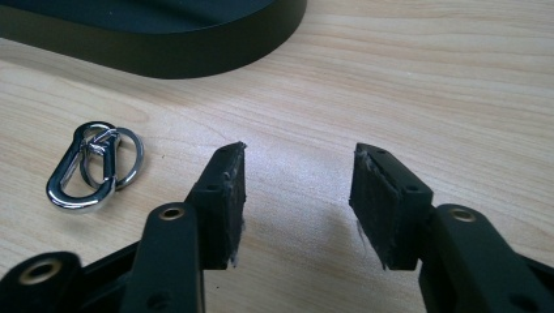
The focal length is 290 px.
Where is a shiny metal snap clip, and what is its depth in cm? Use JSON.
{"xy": [97, 136], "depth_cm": 13.0}
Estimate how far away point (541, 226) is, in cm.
11.4
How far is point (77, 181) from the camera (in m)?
0.127
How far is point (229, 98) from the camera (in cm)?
15.0
